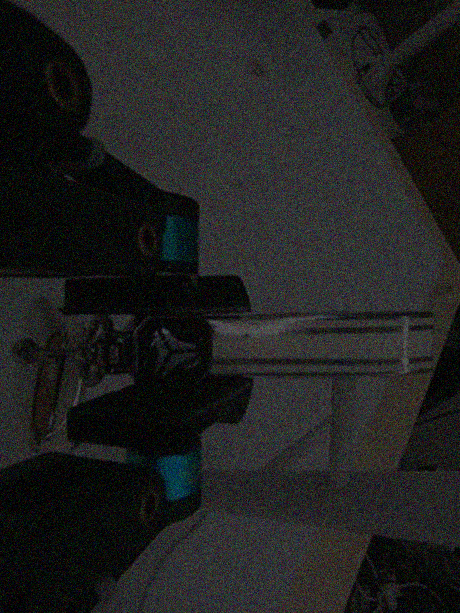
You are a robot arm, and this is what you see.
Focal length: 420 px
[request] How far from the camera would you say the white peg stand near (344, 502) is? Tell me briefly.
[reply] It's roughly 140 millimeters from the lens.
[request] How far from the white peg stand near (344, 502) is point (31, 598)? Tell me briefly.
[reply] About 117 millimeters.
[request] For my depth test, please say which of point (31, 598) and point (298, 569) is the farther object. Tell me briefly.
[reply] Point (298, 569), I'd say.
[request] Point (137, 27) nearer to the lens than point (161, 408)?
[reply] no
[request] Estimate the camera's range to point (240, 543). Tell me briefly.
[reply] Point (240, 543) sits about 269 millimeters away.
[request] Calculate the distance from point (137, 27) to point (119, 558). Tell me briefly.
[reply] Close to 384 millimeters.
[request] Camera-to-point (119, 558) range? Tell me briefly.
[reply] It's roughly 61 millimeters from the lens.
